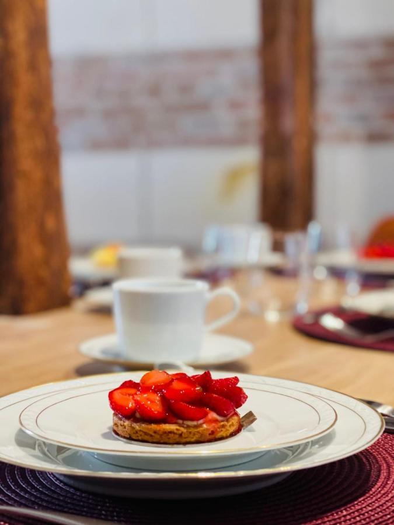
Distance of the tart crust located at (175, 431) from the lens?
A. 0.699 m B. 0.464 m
A.
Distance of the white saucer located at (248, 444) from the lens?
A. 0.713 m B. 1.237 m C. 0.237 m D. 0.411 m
A.
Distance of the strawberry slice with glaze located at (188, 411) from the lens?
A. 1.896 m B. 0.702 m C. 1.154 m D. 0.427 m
B.
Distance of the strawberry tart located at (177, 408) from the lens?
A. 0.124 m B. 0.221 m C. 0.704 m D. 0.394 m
C.
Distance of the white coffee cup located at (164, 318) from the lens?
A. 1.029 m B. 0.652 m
A.
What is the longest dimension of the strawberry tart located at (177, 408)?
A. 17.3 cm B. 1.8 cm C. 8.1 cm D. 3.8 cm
C.
